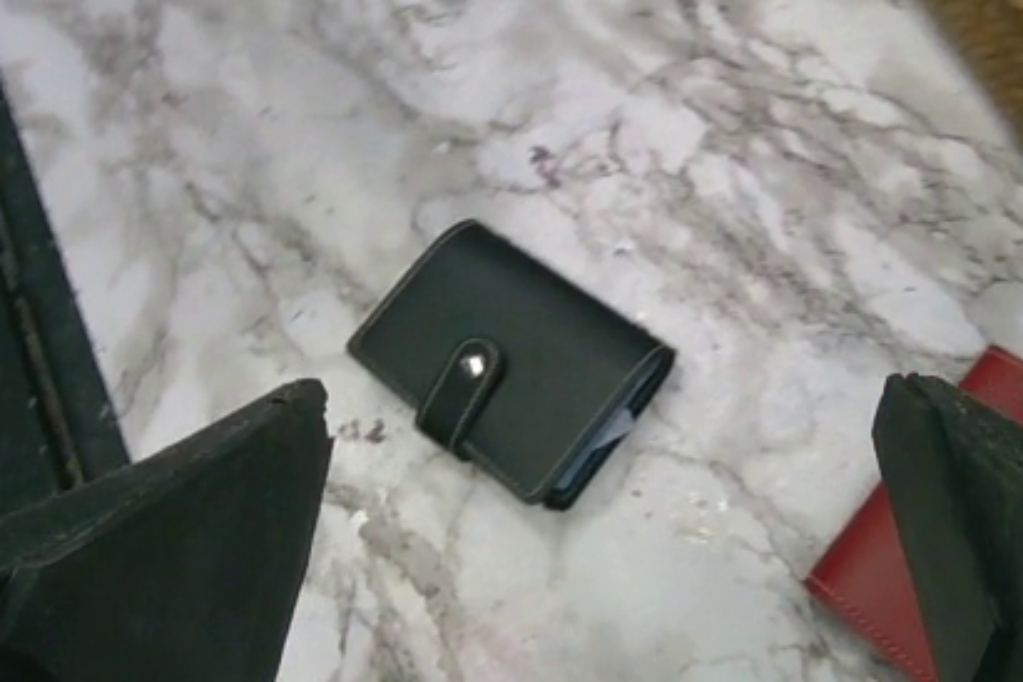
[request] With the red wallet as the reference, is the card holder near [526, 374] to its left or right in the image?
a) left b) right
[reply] a
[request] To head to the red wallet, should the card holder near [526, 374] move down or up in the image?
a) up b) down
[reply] b
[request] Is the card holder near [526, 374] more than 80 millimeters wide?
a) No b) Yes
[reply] b
